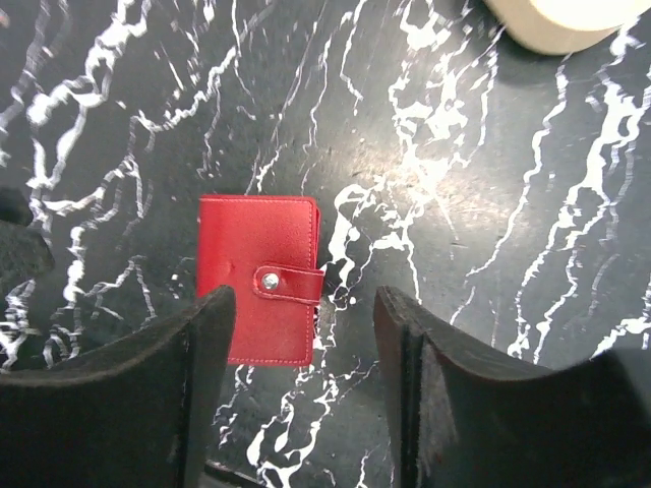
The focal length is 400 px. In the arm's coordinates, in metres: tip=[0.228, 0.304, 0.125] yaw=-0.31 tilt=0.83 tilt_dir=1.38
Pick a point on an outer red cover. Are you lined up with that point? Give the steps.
Outer red cover: pixel (251, 236)
Going straight down, the gripper lands at: (330, 263)
Offset right in the image ≈ -0.046 m
Offset up in the image ≈ 0.018 m
Image right, in the arm's axes = (cos(yaw), sin(yaw)) = (cos(-0.31), sin(-0.31)) = (0.952, -0.305)
Image up, in the arm's axes = (-sin(yaw), cos(yaw)) = (0.305, 0.952)
Move = offset right · image right + offset up · image up = -0.046 · (0.952, -0.305) + 0.018 · (0.305, 0.952) = (-0.038, 0.031) m
Target = tip + move = (0.228, 0.304) + (-0.038, 0.031) = (0.190, 0.335) m
Distance to move = √((-0.038)² + 0.031²) = 0.049 m
Lined up (within 0.02 m)? 0.049 ≥ 0.02, so no
